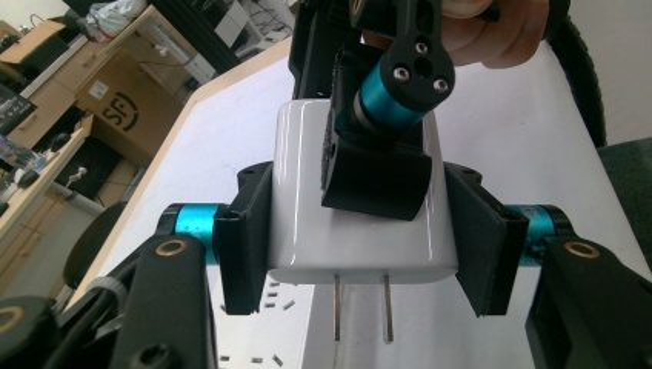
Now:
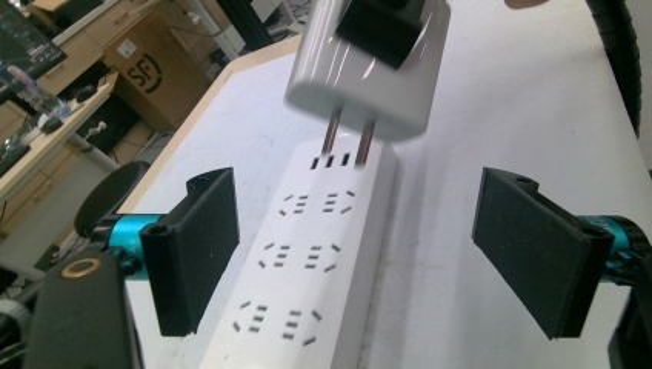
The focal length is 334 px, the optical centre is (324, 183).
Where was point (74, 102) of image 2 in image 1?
[49, 151]
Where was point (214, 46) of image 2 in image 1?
[187, 75]
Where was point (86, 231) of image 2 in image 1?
[76, 281]
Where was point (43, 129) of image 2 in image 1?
[20, 184]
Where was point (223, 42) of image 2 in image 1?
[194, 69]
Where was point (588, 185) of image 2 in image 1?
[541, 178]
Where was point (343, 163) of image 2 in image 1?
hidden
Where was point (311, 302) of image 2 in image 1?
[272, 346]
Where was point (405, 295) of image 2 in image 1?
[371, 322]
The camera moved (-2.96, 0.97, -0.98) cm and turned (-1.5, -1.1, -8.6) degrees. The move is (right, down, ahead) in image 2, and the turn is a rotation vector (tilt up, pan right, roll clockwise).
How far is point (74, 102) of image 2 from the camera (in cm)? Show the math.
Match in image 1: (49, 151)
Lens distortion: small
Corrected for the turn = (49, 151) rotated by (1.5, 1.1, 8.6) degrees = (67, 103)
Disparity in x = 67 - 74 = -7 px, too small to triangulate
Depth by eye ~ 166.4 cm
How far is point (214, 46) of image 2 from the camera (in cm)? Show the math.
Match in image 1: (187, 75)
Lens distortion: small
Corrected for the turn = (187, 75) rotated by (1.5, 1.1, 8.6) degrees = (211, 47)
Disparity in x = 211 - 214 = -3 px, too small to triangulate
Depth by eye ~ 343.5 cm
